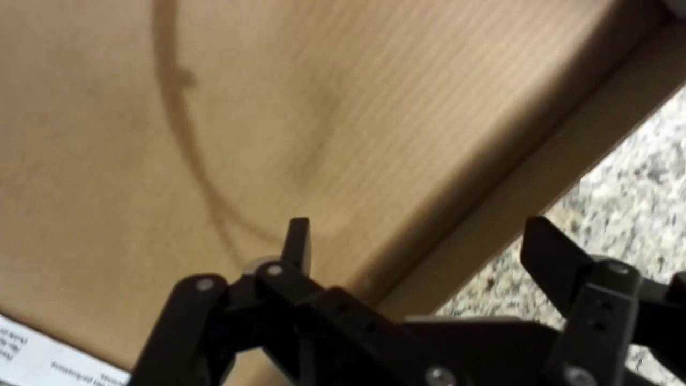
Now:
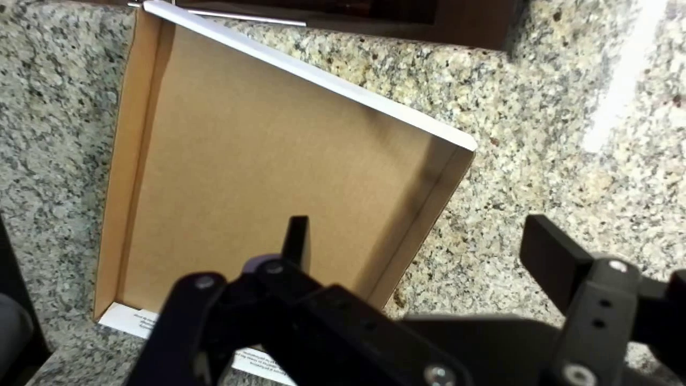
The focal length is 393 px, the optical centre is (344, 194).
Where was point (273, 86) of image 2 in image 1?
out of view
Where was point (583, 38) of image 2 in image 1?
out of view
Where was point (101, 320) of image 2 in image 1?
out of view
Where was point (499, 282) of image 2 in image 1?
hidden
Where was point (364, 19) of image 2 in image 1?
out of view
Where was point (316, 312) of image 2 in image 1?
on the gripper
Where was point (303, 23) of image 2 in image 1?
out of view
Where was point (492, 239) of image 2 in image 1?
[616, 235]
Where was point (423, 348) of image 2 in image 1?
on the gripper
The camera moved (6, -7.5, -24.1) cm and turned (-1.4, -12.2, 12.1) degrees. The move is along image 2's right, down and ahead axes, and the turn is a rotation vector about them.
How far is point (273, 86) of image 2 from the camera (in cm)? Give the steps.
In image 1: out of view, so can't triangulate
Estimated depth ≈ 39.1 cm
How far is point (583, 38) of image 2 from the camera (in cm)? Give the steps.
In image 1: out of view, so can't triangulate
Estimated depth ≈ 35.4 cm
